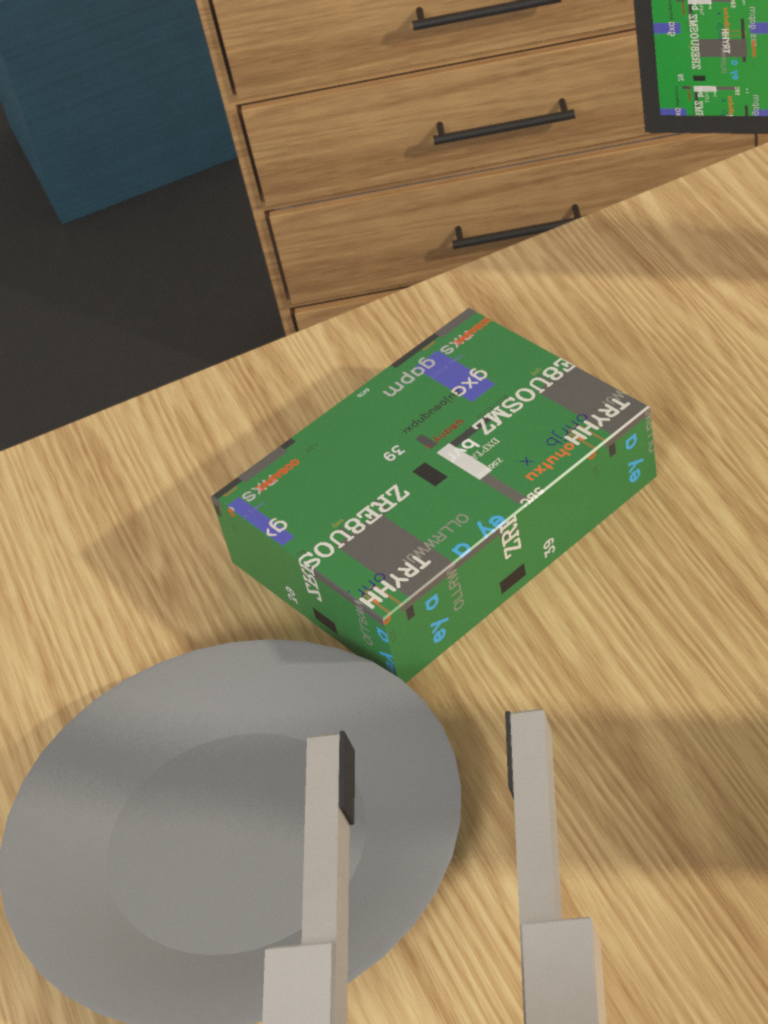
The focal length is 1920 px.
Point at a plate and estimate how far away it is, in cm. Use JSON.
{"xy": [212, 828], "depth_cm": 85.7}
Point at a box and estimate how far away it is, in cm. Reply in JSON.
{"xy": [436, 491], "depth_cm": 91.9}
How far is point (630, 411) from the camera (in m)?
0.94
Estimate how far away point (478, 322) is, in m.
1.00
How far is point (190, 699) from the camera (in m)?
0.90
